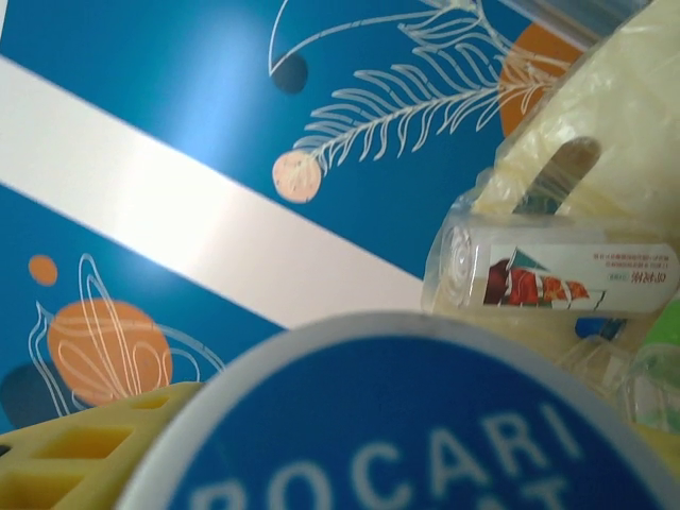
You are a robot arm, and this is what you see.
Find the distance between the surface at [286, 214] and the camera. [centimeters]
42.5
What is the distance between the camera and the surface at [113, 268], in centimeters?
46.1
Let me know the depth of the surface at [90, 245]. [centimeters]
45.5
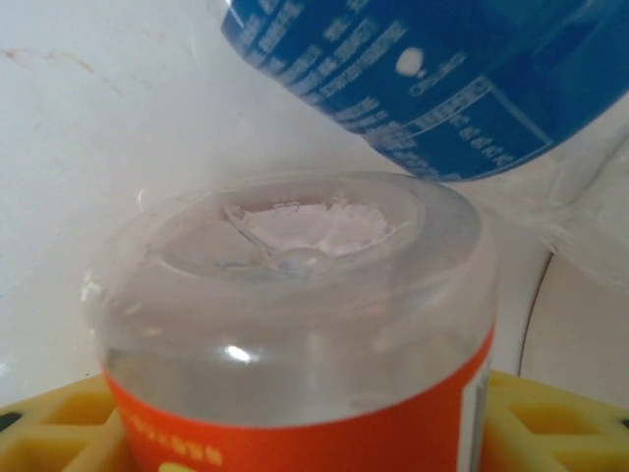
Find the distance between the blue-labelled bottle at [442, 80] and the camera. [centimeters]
4.5
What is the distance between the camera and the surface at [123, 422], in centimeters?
6.3
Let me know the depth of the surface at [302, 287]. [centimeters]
7.7
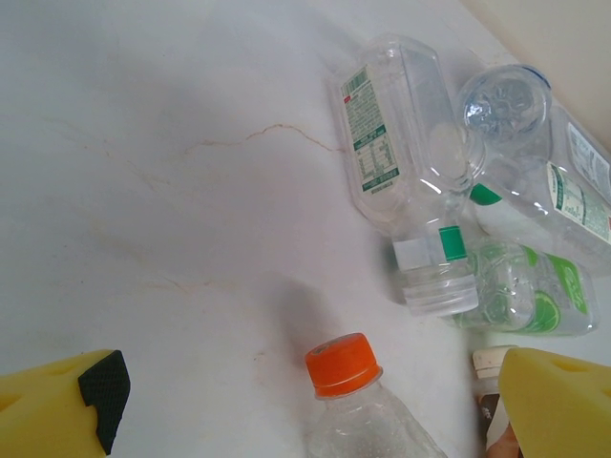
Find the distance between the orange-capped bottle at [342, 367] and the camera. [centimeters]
15.6
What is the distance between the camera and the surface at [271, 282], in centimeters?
18.8
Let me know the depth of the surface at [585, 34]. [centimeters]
43.9
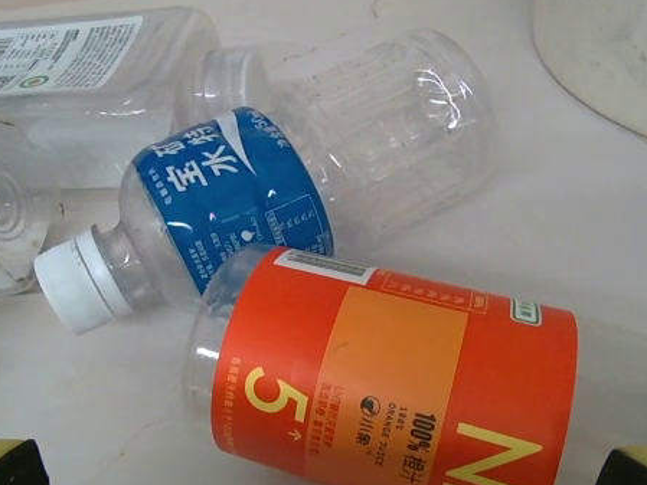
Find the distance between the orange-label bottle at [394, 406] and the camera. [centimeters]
11.7
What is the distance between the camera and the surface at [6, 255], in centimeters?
20.8
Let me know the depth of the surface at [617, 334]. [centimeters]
18.3
